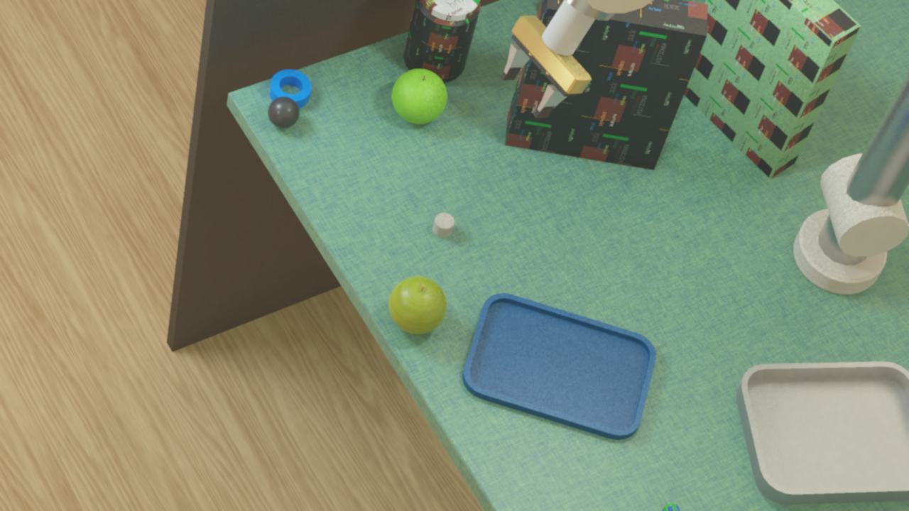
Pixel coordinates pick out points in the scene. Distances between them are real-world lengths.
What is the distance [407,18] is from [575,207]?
16.09 inches

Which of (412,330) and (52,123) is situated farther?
(52,123)

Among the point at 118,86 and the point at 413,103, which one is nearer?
the point at 413,103

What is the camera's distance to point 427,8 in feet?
9.954

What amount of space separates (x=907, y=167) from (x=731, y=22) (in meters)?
0.340

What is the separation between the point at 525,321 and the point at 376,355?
2.725 ft

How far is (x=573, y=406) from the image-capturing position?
2871 mm

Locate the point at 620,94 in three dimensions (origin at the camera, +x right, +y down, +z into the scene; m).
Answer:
(0.219, -0.212, 2.992)

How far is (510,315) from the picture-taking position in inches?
115.55

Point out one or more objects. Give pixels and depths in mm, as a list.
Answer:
- tray [559,366]: 2902 mm

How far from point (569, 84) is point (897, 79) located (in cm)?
85.5

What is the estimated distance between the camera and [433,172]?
3.051 metres

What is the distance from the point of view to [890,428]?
293.3 centimetres

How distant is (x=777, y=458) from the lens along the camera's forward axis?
2.878 m

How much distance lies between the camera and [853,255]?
9.793ft

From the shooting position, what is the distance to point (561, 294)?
2.971 metres

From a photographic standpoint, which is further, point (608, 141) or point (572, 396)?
point (608, 141)

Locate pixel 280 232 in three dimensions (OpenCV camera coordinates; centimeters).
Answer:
(-27.3, -3.6, 354.7)
